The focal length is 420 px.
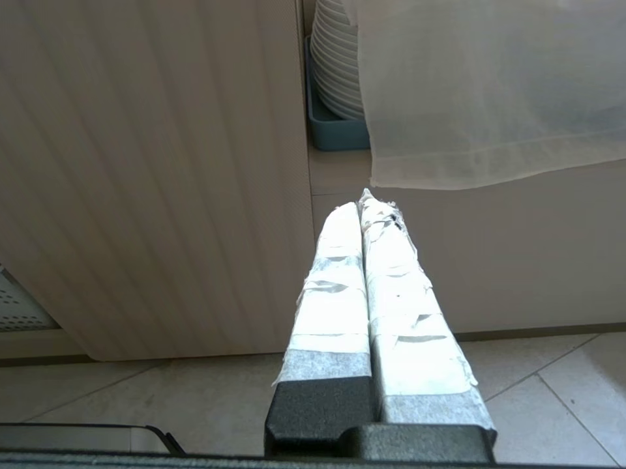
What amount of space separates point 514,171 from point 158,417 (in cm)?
68.4

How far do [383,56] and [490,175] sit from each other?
18.0cm

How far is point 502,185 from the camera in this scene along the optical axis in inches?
19.55

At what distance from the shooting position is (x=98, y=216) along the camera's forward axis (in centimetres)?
49.6

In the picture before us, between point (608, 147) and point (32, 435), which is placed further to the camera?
point (32, 435)

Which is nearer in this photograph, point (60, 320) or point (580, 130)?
point (580, 130)

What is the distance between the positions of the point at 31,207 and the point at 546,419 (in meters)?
0.811

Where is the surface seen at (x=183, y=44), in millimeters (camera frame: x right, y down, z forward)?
(-107, -158, 350)

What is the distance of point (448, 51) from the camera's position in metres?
0.425

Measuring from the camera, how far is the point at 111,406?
29.44 inches

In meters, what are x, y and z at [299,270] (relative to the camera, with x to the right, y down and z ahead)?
(-0.017, 0.050, 0.579)

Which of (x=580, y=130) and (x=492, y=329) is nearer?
(x=580, y=130)

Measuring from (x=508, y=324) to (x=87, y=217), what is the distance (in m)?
0.679

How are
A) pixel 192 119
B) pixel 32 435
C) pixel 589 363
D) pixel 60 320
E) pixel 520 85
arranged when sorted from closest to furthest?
1. pixel 192 119
2. pixel 520 85
3. pixel 32 435
4. pixel 60 320
5. pixel 589 363

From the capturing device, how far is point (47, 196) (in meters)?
0.471

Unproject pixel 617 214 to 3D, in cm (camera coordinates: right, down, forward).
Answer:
(40.8, -2.7, 53.9)

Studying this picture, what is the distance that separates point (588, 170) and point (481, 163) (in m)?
0.137

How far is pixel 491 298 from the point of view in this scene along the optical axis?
0.666 m

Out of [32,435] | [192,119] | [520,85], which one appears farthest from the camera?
[32,435]

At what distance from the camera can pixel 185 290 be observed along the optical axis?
0.607m

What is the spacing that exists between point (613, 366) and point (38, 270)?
94.5cm

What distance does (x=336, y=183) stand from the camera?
1.617 ft

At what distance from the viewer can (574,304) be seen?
69.1 cm
